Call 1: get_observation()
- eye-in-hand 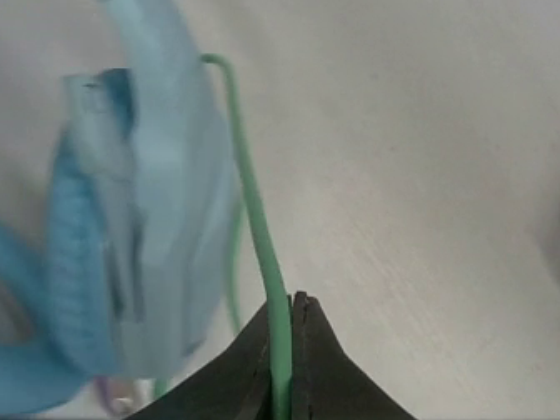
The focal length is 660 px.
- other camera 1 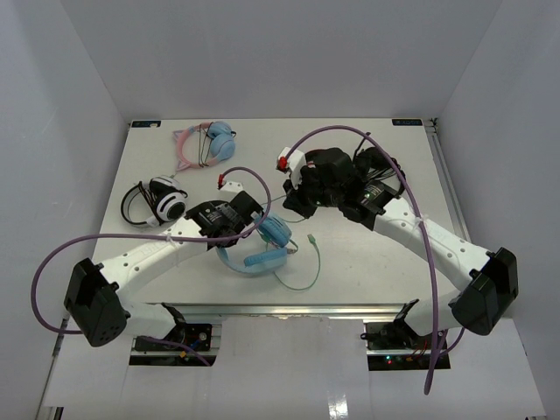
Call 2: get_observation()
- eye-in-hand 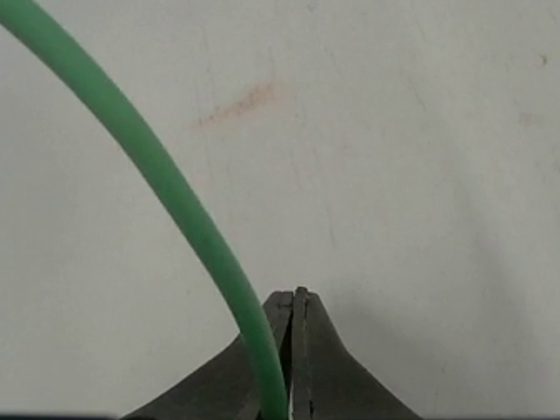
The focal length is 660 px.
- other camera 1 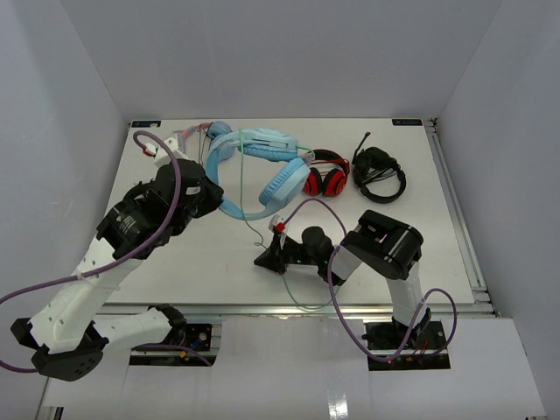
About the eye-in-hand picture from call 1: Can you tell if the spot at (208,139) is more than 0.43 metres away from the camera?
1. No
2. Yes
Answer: 1
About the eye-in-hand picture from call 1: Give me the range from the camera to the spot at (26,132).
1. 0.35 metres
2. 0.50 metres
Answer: 1
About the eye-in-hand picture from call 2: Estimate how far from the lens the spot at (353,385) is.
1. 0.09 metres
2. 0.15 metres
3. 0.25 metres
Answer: 1
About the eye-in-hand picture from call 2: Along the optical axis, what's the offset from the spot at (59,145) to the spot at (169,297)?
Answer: -0.05 metres.
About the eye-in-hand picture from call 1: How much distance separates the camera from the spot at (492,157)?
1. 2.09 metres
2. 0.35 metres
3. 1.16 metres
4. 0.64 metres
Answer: 2
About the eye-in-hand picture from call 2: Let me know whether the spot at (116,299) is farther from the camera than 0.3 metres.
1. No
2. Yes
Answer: 1
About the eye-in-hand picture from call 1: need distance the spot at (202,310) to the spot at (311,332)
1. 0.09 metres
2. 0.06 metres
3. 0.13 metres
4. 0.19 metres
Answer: 3
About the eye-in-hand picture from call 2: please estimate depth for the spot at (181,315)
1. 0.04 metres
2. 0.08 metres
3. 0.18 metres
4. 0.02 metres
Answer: 3
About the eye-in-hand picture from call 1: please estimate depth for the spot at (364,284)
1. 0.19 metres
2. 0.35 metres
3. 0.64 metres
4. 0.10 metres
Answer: 2
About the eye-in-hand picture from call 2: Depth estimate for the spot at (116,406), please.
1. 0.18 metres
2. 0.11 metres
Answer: 1
